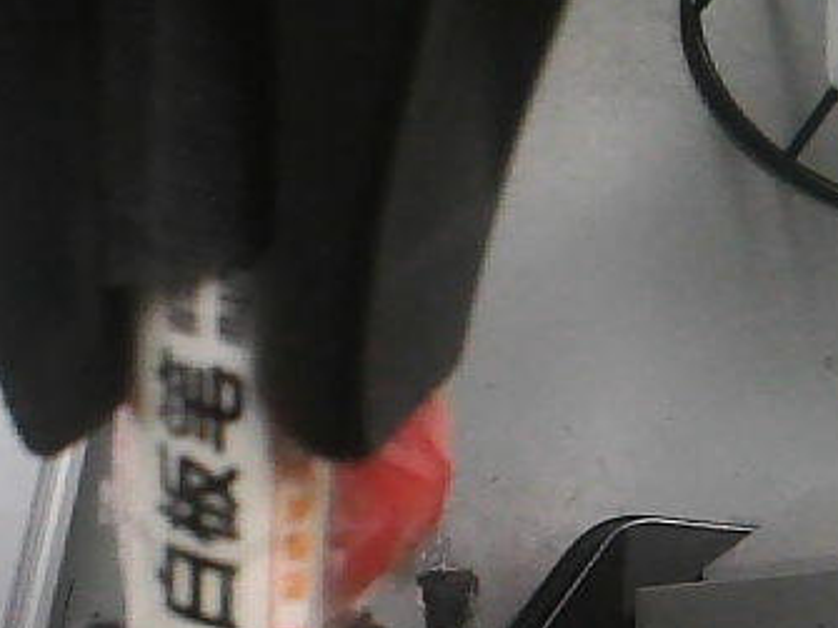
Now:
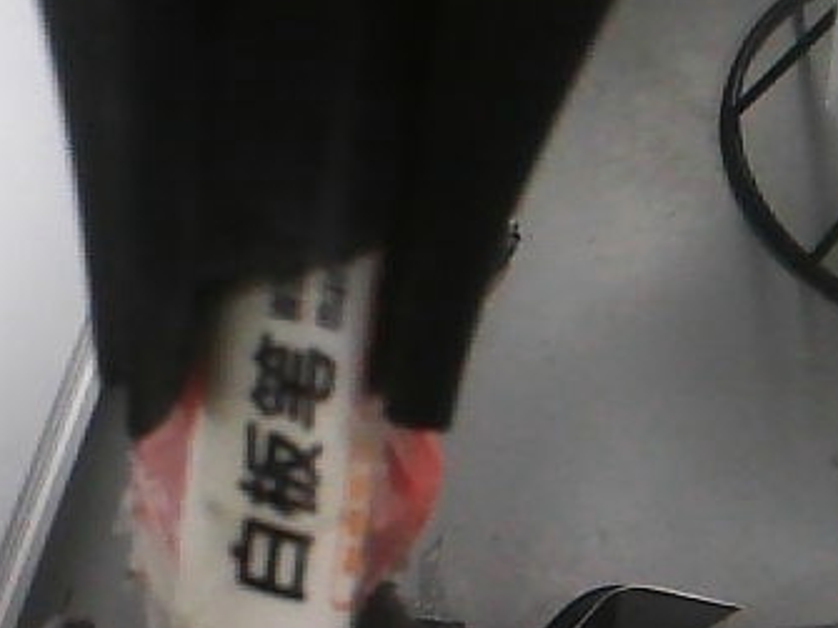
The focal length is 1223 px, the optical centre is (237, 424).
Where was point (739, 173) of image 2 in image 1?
[704, 73]
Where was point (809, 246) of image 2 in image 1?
[783, 143]
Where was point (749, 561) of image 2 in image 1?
[752, 474]
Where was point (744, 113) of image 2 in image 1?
[704, 11]
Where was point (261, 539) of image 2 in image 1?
moved
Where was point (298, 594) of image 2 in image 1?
moved
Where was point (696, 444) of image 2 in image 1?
[688, 360]
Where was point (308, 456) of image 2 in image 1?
moved
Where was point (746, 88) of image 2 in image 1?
out of view
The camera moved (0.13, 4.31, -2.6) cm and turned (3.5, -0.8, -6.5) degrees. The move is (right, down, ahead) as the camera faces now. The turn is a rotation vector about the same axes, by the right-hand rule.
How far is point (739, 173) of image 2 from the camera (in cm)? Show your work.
Same point in image 1: (704, 73)
Lens distortion: small
With the camera's turn undone = (704, 73) rotated by (-3.5, 0.8, 6.5) degrees = (749, 206)
Parallax in y = 206 - 173 = 33 px
Pixels from centre = 206 - 424 = -218 px
Depth = (focal length * move down - pixels from centre * move ahead) / parallax = (1223 * 4.31 - (-218) * (-2.6)) / 33 = (5271.13 - 566.8) / 33 = 4704.33 / 33 = 142.6 cm
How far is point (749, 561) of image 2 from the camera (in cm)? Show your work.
Same point in image 1: (752, 474)
Lens distortion: small
With the camera's turn undone = (752, 474) rotated by (-3.5, 0.8, 6.5) degrees = (762, 609)
Parallax in y = 609 - 561 = 48 px
Pixels from centre = 609 - 424 = 185 px
Depth = (focal length * move down - pixels from centre * move ahead) / parallax = (1223 * 4.31 - 185 * (-2.6)) / 48 = (5271.13 - (-481)) / 48 = 5752.13 / 48 = 119.8 cm
